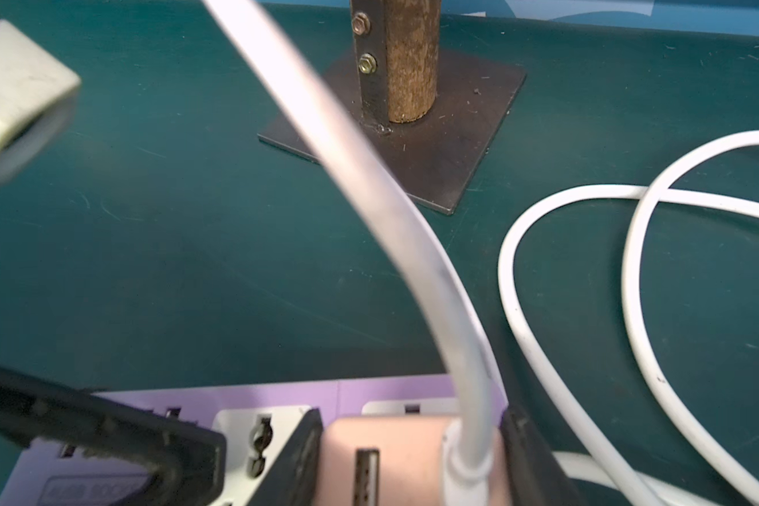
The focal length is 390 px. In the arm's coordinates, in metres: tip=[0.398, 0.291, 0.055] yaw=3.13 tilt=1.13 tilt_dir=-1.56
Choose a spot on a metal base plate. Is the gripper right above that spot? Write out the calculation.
Metal base plate: pixel (437, 144)
Where the gripper would land: (426, 470)
Gap right in the picture: about 0.011 m
Gap up in the picture: about 0.156 m
Picture right, in the arm's axes = (cos(yaw), sin(yaw)) = (cos(3.13), sin(3.13)) = (-1.000, 0.012)
Picture up, in the arm's axes = (-sin(yaw), cos(yaw)) = (-0.012, -1.000)
Move = gap right * picture right + gap up * picture up = 0.011 * (-1.000, 0.012) + 0.156 * (-0.012, -1.000) = (-0.013, -0.156) m
New position = tip + move = (0.398, 0.291) + (-0.013, -0.156) = (0.385, 0.135) m
Distance to move = sqrt((-0.013)^2 + (-0.156)^2) = 0.157 m
Lined up (within 0.02 m)? 0.157 >= 0.02, so no
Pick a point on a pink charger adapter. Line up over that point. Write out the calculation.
Pink charger adapter: pixel (408, 489)
Where the gripper would land: (426, 470)
Gap right in the picture: about -0.004 m
Gap up in the picture: about -0.011 m
Picture right, in the arm's axes = (cos(yaw), sin(yaw)) = (cos(3.13), sin(3.13)) = (-1.000, 0.012)
Picture up, in the arm's axes = (-sin(yaw), cos(yaw)) = (-0.012, -1.000)
Move = gap right * picture right + gap up * picture up = -0.004 * (-1.000, 0.012) + (-0.011) * (-0.012, -1.000) = (0.004, 0.011) m
New position = tip + move = (0.398, 0.291) + (0.004, 0.011) = (0.402, 0.302) m
Distance to move = sqrt(0.004^2 + 0.011^2) = 0.012 m
Already lined up (within 0.02 m)? 0.012 < 0.02, so yes
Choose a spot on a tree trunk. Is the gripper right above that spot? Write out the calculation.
Tree trunk: pixel (402, 14)
Where the gripper would land: (426, 470)
Gap right in the picture: about -0.007 m
Gap up in the picture: about 0.191 m
Picture right, in the arm's axes = (cos(yaw), sin(yaw)) = (cos(3.13), sin(3.13)) = (-1.000, 0.012)
Picture up, in the arm's axes = (-sin(yaw), cos(yaw)) = (-0.012, -1.000)
Move = gap right * picture right + gap up * picture up = -0.007 * (-1.000, 0.012) + 0.191 * (-0.012, -1.000) = (0.005, -0.191) m
New position = tip + move = (0.398, 0.291) + (0.005, -0.191) = (0.403, 0.100) m
Distance to move = sqrt(0.005^2 + (-0.191)^2) = 0.191 m
Lined up (within 0.02 m)? 0.191 >= 0.02, so no
